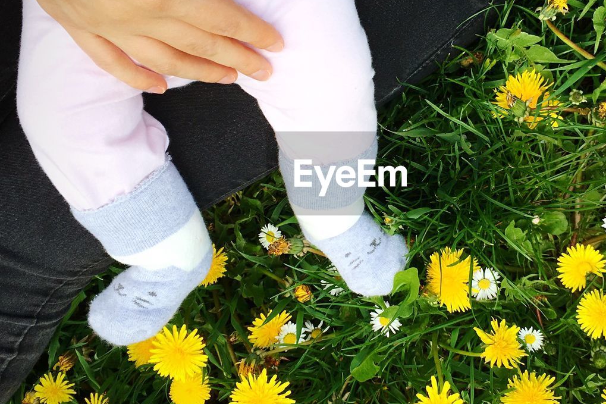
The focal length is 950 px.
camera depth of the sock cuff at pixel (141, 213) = 55 centimeters
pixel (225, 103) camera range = 58 centimeters
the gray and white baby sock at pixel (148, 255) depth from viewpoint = 57 centimeters
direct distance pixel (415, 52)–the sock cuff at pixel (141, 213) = 19 centimeters
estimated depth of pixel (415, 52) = 59 centimeters
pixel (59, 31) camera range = 54 centimeters
